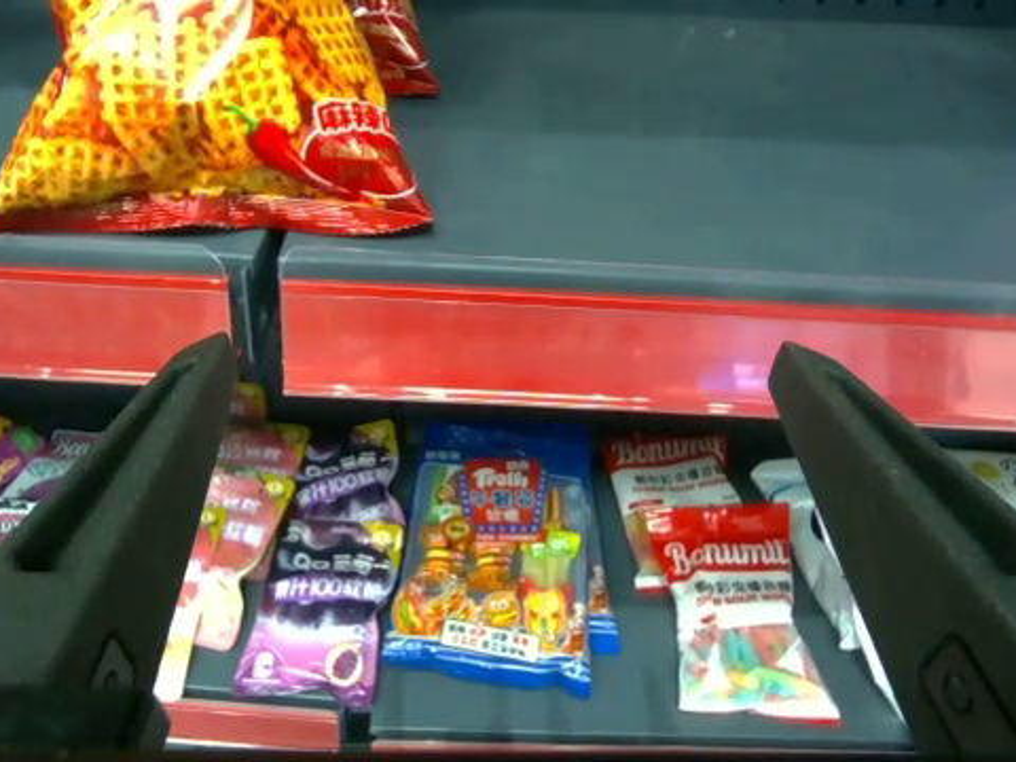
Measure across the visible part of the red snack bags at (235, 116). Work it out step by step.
Real size: about 10.6 cm
Edge pixels: (23, 114), (387, 118)
Apparent size = sqrt((387 - 23)^2 + (118 - 114)^2) = 364 px
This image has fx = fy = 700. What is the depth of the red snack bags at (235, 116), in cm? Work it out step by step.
Depth = focal length * real size / apparent size = 700 * 10.6 / 364 = 20.4 cm
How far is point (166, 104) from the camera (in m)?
0.192
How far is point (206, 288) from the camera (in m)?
0.210
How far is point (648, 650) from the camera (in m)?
0.492
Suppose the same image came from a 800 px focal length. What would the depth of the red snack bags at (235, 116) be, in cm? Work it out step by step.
Depth = focal length * real size / apparent size = 800 * 10.6 / 364 = 23.3 cm
